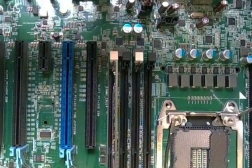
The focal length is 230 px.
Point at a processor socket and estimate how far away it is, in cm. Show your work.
Location: (199, 159)
Edges: (157, 152), (243, 153)
Apparent size = sqrt((243 - 157)^2 + (153 - 152)^2) = 86 px
Actual size: about 7.6 cm
Distance = focal length * actual size / apparent size = 230 * 7.6 / 86 = 20.3 cm
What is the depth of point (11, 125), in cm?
20.1
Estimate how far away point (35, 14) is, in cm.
20.4
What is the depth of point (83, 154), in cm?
20.1
